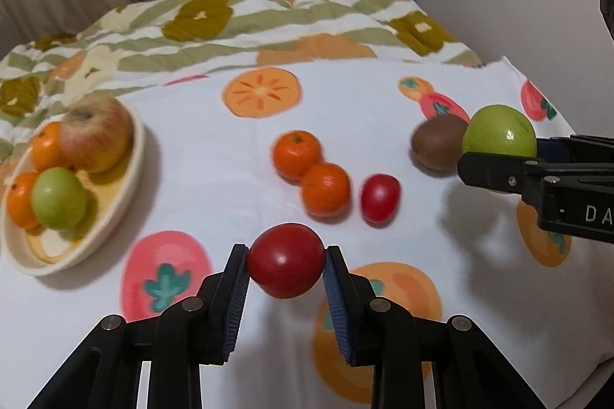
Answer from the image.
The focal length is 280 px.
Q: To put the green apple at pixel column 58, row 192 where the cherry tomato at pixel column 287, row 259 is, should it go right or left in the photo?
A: Right.
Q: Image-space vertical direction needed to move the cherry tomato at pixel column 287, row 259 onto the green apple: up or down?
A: Up.
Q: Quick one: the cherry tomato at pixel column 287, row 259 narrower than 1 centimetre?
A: No.
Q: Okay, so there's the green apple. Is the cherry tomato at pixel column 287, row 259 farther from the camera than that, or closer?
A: Closer.
